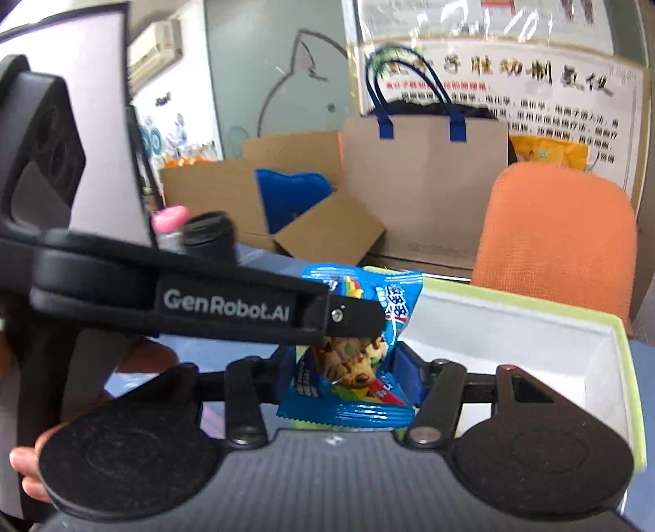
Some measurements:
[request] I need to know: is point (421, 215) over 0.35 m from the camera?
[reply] yes
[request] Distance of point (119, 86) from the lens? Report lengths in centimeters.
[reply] Somewhere near 49.9 cm.
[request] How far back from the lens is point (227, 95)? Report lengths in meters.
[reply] It's 1.267 m away.
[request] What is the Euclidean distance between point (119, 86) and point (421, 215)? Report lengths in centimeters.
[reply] It's about 84.4 cm.
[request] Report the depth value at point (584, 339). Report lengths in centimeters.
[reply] 22.2 cm from the camera.
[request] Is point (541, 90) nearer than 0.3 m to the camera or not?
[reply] no
